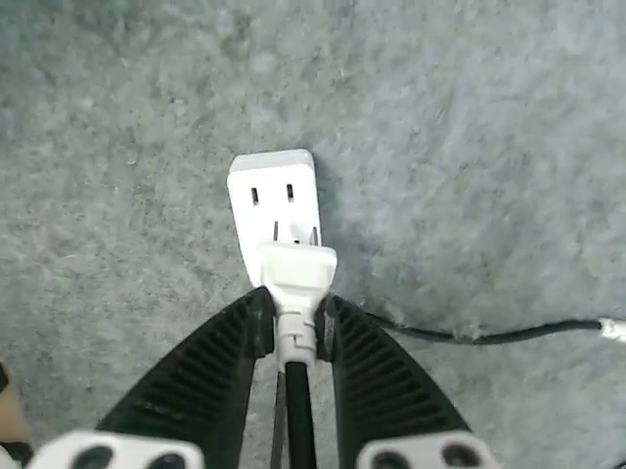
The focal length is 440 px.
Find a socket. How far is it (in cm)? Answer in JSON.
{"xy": [272, 191], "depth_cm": 15.1}
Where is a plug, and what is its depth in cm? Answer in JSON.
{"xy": [295, 269], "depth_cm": 13.2}
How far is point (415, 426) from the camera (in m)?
0.084
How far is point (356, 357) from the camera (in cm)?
10.5
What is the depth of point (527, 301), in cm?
19.9
